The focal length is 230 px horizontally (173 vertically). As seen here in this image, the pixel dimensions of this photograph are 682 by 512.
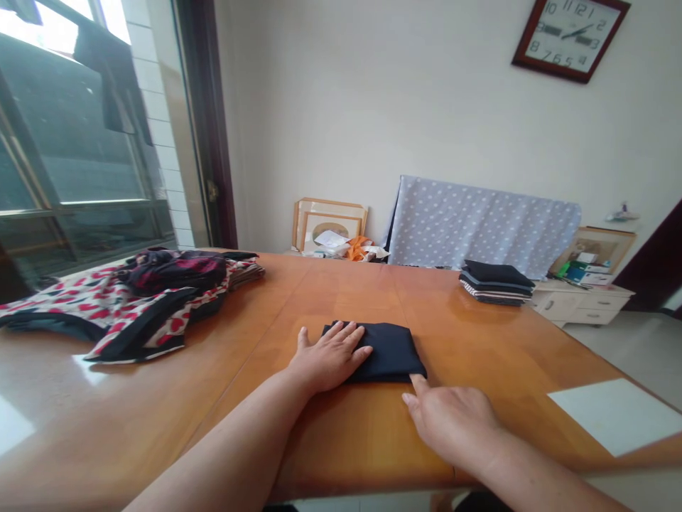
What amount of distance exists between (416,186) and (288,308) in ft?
3.74

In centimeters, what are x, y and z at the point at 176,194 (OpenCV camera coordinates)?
(-87.5, -44.5, 148.8)

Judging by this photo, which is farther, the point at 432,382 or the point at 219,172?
the point at 219,172

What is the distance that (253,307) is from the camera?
57.9cm

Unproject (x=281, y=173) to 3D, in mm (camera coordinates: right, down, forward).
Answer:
(-380, -739, 1686)

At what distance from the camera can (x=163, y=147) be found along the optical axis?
1.35 metres

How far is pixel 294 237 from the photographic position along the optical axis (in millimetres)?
1757

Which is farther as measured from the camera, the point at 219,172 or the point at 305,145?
the point at 305,145

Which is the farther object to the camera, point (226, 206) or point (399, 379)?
point (226, 206)

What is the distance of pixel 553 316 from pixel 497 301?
1.58 metres

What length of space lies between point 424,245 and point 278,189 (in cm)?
114.6

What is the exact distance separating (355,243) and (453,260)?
711 mm

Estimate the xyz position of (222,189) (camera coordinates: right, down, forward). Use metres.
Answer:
(-0.631, -0.486, 1.445)

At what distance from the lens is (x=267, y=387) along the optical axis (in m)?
0.29

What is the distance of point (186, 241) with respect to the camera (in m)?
1.64

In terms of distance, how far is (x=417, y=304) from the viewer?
0.62 m

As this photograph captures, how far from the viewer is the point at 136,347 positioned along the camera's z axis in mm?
428

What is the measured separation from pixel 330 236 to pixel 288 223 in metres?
0.35

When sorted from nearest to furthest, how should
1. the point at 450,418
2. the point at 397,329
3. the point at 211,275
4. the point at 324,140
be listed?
the point at 450,418 → the point at 397,329 → the point at 211,275 → the point at 324,140

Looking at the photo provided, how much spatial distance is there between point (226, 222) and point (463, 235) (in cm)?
149.1

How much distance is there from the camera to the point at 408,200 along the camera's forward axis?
1.30 m

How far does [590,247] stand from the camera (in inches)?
77.19

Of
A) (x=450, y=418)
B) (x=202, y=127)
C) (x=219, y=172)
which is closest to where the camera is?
(x=450, y=418)
